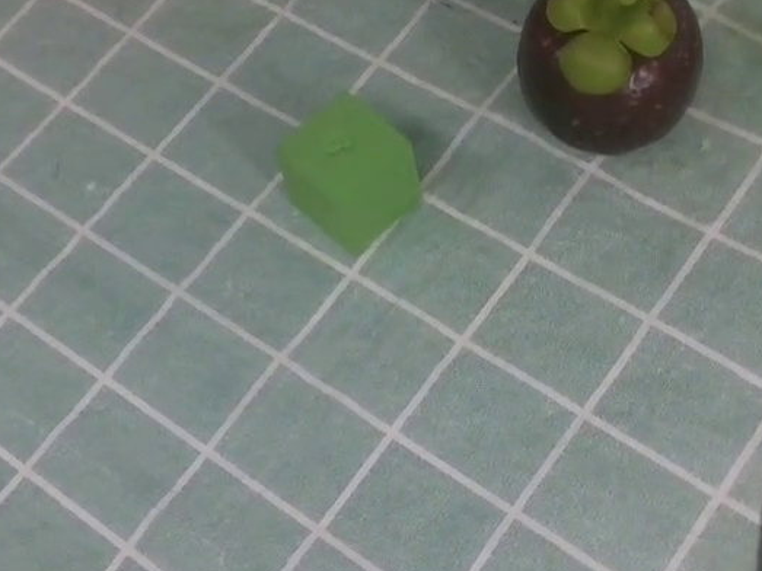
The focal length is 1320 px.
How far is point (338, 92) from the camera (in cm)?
50.2
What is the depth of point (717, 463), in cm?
40.8
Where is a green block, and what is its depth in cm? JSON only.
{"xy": [344, 158], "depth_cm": 44.6}
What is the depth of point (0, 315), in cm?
47.3
